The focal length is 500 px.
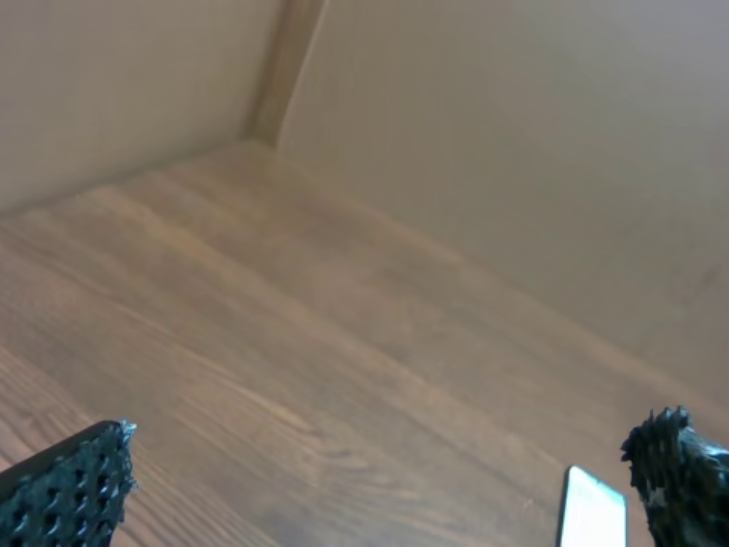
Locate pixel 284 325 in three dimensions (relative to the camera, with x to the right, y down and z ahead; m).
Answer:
(-0.102, 0.067, 0.632)

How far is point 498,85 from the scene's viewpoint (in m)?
0.825

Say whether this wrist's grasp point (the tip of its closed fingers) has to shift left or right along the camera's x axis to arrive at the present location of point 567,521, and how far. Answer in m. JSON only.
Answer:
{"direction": "right", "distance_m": 0.227}

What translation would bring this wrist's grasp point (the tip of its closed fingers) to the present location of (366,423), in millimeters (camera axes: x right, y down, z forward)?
(3, 135, 461)

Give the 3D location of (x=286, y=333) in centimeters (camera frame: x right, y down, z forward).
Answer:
(-9.8, 7.5, 62.1)

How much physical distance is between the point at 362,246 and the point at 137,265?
366 millimetres

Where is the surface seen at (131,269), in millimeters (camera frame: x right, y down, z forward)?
(-287, -5, 608)

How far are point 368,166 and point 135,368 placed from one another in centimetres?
60.3

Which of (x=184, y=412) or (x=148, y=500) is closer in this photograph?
(x=148, y=500)

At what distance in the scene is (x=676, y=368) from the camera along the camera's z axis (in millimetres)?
895

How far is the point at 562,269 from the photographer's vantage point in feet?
2.965

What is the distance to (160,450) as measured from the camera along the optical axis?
446 millimetres

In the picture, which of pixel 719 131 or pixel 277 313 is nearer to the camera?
pixel 277 313

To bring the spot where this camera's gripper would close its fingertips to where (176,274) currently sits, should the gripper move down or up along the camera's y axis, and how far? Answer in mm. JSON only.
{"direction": "up", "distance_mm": 33}

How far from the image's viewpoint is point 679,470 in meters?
0.076

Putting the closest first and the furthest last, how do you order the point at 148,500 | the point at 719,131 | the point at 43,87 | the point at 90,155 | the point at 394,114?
the point at 148,500 → the point at 43,87 → the point at 90,155 → the point at 719,131 → the point at 394,114

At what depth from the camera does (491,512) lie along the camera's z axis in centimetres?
52.4

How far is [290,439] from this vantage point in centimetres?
50.5

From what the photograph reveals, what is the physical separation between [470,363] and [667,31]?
566mm

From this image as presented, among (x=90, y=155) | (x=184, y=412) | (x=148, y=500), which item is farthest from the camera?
(x=90, y=155)

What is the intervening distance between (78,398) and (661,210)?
2.828 feet

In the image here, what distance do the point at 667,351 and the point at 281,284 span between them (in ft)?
2.325

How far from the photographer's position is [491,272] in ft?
3.131

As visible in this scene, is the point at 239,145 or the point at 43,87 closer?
the point at 43,87

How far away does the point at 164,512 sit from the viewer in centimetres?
40.7

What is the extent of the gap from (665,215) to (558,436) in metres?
0.424

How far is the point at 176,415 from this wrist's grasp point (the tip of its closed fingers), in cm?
43.7
